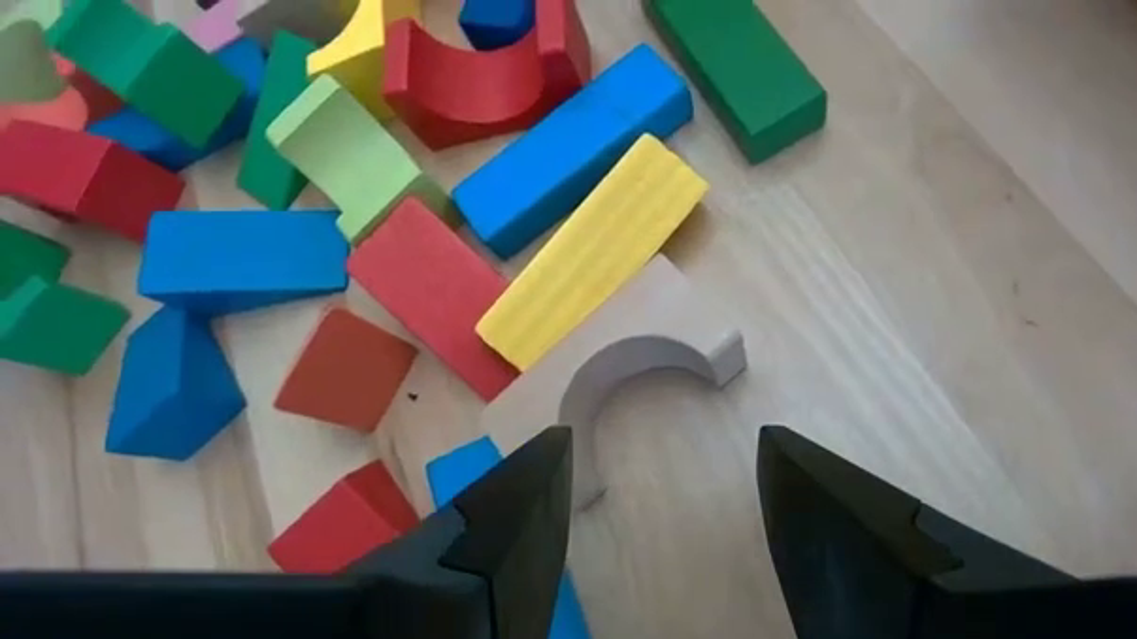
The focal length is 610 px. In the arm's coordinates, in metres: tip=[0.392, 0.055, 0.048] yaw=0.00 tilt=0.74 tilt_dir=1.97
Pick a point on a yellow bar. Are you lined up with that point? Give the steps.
Yellow bar: pixel (594, 253)
Where the gripper would land if lowered vertically: (718, 470)
Error right in the image ≈ -0.027 m
Error up in the image ≈ 0.056 m
Image right, in the arm's axes = (cos(yaw), sin(yaw)) = (cos(0.00), sin(0.00)) = (1.000, 0.000)
Image up, in the arm's axes = (-sin(yaw), cos(yaw)) = (0.000, 1.000)
Move = error right × image right + error up × image up = -0.027 × (1.000, 0.000) + 0.056 × (0.000, 1.000) = (-0.027, 0.056) m
Goal = tip + move = (0.392, 0.055) + (-0.027, 0.056) = (0.365, 0.111) m
Distance to move = √((-0.027)² + 0.056²) = 0.062 m
Lined up (within 0.02 m)? 0.062 ≥ 0.02, so no
